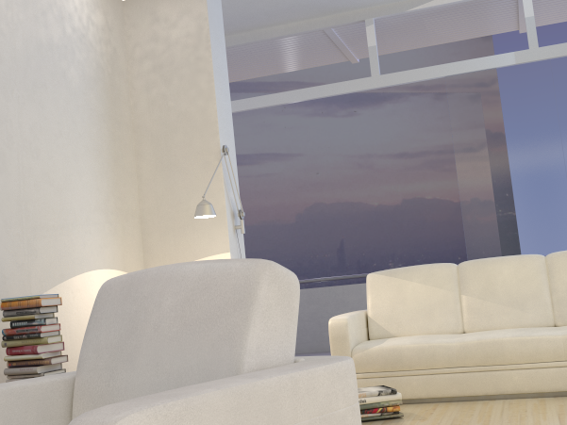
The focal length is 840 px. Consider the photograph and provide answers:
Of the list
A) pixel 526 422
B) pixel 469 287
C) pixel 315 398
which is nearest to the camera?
pixel 315 398

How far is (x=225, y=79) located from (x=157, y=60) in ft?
1.81

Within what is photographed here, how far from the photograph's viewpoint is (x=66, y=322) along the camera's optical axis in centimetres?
521

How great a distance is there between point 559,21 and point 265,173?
534 cm

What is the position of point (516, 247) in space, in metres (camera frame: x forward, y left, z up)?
(8.16, -2.23, -0.33)

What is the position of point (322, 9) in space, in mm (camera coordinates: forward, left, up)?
(8563, -393, 2075)

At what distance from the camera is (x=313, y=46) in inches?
375

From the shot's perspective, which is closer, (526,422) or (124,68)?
(526,422)

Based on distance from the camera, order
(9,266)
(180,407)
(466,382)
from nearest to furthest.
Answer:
(180,407)
(9,266)
(466,382)

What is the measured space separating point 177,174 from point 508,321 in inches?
103

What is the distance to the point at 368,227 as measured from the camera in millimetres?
14044

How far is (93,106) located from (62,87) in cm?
42

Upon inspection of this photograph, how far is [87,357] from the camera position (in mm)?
2304

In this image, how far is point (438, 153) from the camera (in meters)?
14.8

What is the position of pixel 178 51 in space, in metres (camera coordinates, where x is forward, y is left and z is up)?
(6.43, 0.81, 1.25)

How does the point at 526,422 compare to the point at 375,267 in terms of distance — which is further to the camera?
the point at 375,267

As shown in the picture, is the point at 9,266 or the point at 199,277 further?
the point at 9,266

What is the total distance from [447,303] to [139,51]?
303 cm

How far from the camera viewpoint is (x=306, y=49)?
9627mm

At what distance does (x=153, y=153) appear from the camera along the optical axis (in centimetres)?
643

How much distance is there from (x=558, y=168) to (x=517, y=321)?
9.72 ft

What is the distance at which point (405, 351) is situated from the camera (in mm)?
5237

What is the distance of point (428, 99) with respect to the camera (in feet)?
48.8
